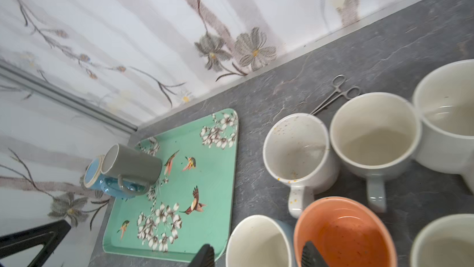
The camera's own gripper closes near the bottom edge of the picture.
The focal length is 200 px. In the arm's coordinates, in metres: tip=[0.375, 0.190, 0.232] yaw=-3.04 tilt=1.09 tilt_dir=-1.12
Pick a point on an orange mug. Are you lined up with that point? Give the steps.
Orange mug: pixel (344, 229)
Where the gripper would land if lowered straight down: (345, 259)
Gap right in the image ≈ 0.006 m
Gap up in the image ≈ 0.033 m
Image right, in the arm's axes = (cos(yaw), sin(yaw)) = (cos(-3.04), sin(-3.04)) = (-0.995, -0.101)
Image up, in the arm's axes = (-sin(yaw), cos(yaw)) = (0.101, -0.995)
Move = gap right × image right + gap up × image up = 0.006 × (-0.995, -0.101) + 0.033 × (0.101, -0.995) = (-0.003, -0.033) m
Target = tip + move = (0.375, 0.190) + (-0.003, -0.033) = (0.372, 0.157) m
Length of the move = √((-0.003)² + (-0.033)²) = 0.033 m
Lined up (within 0.02 m)? 0.033 ≥ 0.02, so no
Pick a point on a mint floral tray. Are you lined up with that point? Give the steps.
Mint floral tray: pixel (162, 224)
Where the gripper would land if lowered straight down: (345, 259)
Gap right in the image ≈ -0.389 m
Gap up in the image ≈ 0.071 m
Image right, in the arm's axes = (cos(yaw), sin(yaw)) = (cos(-3.04), sin(-3.04)) = (-0.995, -0.101)
Image up, in the arm's axes = (-sin(yaw), cos(yaw)) = (0.101, -0.995)
Move = gap right × image right + gap up × image up = -0.389 × (-0.995, -0.101) + 0.071 × (0.101, -0.995) = (0.394, -0.031) m
Target = tip + move = (0.375, 0.190) + (0.394, -0.031) = (0.769, 0.159) m
Length of the move = √(0.394² + (-0.031)²) = 0.395 m
Lined up (within 0.02 m)? 0.395 ≥ 0.02, so no
